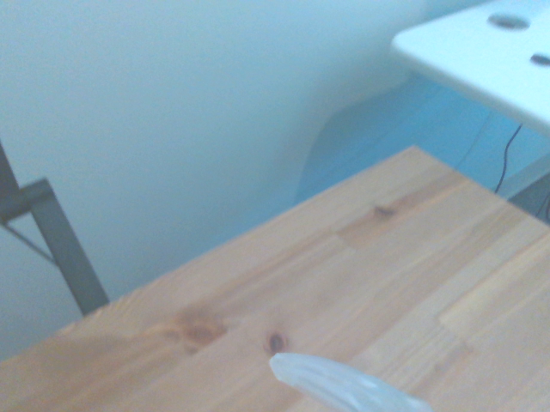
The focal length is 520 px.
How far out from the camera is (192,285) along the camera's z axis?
48.1 centimetres

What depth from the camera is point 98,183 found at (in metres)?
0.78

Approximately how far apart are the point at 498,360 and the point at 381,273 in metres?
0.12

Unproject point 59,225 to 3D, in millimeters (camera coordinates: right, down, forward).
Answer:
(-212, 19, 518)

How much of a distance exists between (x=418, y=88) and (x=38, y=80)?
0.77 metres

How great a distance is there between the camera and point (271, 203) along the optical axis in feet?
3.43

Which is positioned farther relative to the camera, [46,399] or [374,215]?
[374,215]

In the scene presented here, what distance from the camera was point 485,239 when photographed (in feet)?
1.74

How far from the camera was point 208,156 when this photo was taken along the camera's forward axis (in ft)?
2.88

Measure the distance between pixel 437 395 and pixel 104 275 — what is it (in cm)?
63.7

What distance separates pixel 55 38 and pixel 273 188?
0.50 metres

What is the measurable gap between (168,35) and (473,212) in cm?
45.5

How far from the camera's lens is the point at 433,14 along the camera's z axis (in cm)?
100.9

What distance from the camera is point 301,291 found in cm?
47.8

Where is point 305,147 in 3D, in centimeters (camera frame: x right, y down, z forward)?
(6.0, -11.5, 101.1)

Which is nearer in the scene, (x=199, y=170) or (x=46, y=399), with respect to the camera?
(x=46, y=399)

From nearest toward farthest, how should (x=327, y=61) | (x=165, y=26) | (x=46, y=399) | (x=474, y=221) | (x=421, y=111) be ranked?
(x=46, y=399) → (x=474, y=221) → (x=165, y=26) → (x=327, y=61) → (x=421, y=111)

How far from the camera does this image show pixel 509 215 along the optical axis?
0.56 metres

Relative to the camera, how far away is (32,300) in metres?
0.84

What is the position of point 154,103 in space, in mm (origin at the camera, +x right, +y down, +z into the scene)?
(-175, -149, 759)

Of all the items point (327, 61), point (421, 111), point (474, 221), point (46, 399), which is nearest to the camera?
point (46, 399)

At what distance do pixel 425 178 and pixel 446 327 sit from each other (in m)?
0.21

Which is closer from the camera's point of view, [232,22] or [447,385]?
[447,385]
